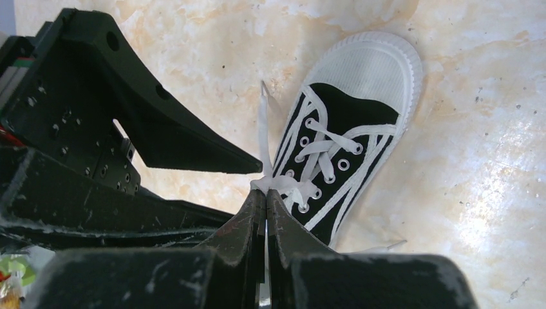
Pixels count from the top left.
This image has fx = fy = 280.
quick check: the shoe left or right of the tool tip
Format: JSON
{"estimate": "right"}
How far must the end effector move forward until its tips are level with the shoe in m? Format: JSON
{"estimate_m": 0.08}
